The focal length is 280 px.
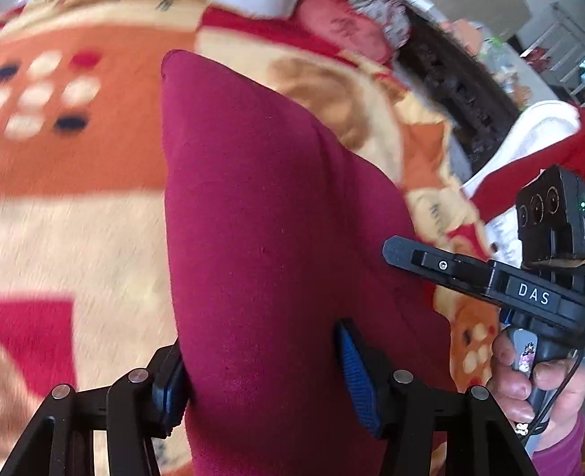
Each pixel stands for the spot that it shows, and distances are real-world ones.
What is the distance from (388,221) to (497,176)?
0.600 metres

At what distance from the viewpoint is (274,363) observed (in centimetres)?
9.0

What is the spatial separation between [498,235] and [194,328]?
755 millimetres

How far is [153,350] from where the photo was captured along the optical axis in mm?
154

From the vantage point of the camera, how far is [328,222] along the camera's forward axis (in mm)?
140

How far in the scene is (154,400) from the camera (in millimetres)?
63

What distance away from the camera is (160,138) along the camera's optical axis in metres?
0.219

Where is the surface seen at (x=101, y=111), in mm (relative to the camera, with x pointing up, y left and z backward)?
(126, 177, -197)

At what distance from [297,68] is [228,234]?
12.01 inches

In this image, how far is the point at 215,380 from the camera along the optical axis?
8.4cm

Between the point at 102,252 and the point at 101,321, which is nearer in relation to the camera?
the point at 101,321

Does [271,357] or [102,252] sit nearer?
[271,357]

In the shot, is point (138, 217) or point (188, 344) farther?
point (138, 217)

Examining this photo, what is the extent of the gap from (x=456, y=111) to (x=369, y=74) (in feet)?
2.485

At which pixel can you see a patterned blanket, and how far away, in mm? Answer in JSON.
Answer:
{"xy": [48, 214], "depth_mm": 149}

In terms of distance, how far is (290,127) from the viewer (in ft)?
0.489

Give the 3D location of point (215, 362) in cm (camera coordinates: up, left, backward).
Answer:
(-4.3, 2.6, -8.6)

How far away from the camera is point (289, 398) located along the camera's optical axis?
87 millimetres
